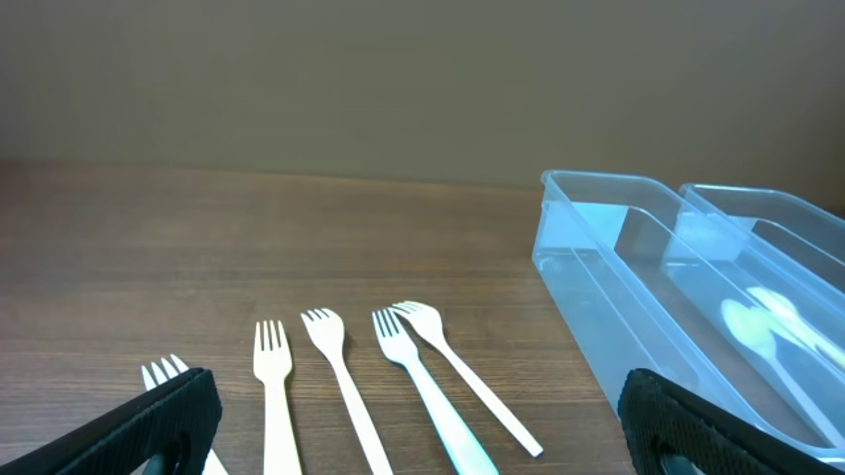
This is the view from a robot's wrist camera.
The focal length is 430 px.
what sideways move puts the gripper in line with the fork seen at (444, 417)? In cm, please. Right 1.4 cm.
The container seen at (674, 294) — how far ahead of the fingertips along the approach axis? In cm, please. 30.5 cm.
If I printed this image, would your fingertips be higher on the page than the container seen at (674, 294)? No.
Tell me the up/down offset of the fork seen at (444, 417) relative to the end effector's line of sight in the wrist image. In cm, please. Down 15.9 cm.
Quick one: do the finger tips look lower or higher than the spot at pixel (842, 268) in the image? Lower.
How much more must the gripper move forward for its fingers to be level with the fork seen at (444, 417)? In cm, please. 13.2 cm.
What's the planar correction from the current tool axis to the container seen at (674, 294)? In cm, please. Right 26.2 cm, down 17.7 cm.
